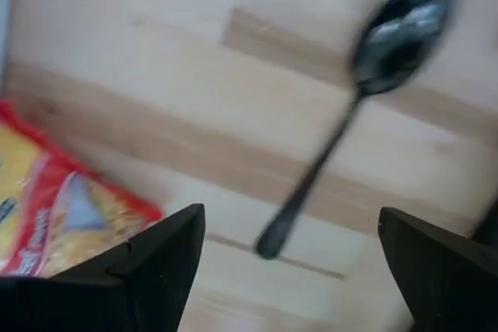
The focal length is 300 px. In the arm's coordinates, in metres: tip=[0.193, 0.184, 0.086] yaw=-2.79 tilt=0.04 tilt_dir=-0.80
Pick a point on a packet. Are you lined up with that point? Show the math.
Packet: at (35, 221)
Spot straight below the gripper: (284, 147)
Offset right in the picture: about -0.150 m
Offset up in the picture: about -0.037 m
Picture right, in the arm's axes = (cos(yaw), sin(yaw)) = (cos(-2.79), sin(-2.79)) = (-0.939, -0.344)
Picture up, in the arm's axes = (-sin(yaw), cos(yaw)) = (0.344, -0.939)
Move = offset right * picture right + offset up * picture up = -0.150 * (-0.939, -0.344) + (-0.037) * (0.344, -0.939) = (0.128, 0.086) m
Goal = tip + move = (0.193, 0.184) + (0.128, 0.086) = (0.321, 0.270) m
Length of the move = sqrt(0.128^2 + 0.086^2) = 0.154 m
Lined up (within 0.02 m)? 0.154 >= 0.02, so no
